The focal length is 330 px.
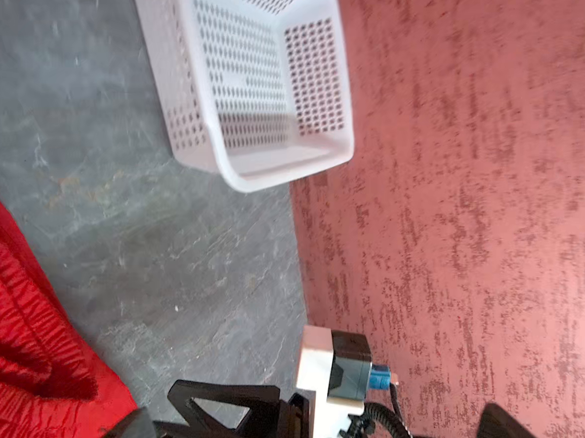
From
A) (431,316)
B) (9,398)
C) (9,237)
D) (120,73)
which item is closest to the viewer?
(9,398)

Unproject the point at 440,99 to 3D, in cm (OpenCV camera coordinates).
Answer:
(23.1, -17.2, 51.0)

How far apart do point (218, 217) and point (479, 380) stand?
0.50 metres

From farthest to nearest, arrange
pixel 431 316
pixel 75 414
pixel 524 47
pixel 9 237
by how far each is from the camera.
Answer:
pixel 431 316, pixel 524 47, pixel 9 237, pixel 75 414

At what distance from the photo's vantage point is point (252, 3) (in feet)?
1.64

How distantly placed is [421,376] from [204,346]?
40.9cm

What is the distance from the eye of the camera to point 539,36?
1.429ft

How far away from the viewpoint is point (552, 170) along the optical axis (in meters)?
0.45

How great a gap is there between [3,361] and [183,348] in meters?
0.18

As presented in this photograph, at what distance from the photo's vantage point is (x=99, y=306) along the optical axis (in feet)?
1.03

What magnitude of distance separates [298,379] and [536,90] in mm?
488

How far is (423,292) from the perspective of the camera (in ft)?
1.85

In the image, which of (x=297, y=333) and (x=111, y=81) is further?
(x=297, y=333)

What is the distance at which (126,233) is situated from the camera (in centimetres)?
34.0

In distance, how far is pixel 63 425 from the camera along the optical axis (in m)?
0.23

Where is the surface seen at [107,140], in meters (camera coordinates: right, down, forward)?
(-0.173, -0.069, 0.332)

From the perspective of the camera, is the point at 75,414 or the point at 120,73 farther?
the point at 120,73

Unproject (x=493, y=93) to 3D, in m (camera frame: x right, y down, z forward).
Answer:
(0.293, -0.169, 0.472)

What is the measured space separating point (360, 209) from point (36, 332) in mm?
479

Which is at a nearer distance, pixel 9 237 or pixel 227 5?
pixel 9 237

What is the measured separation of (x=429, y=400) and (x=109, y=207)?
59.7 centimetres

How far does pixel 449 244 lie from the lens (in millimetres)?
531

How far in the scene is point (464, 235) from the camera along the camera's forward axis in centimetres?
51.8
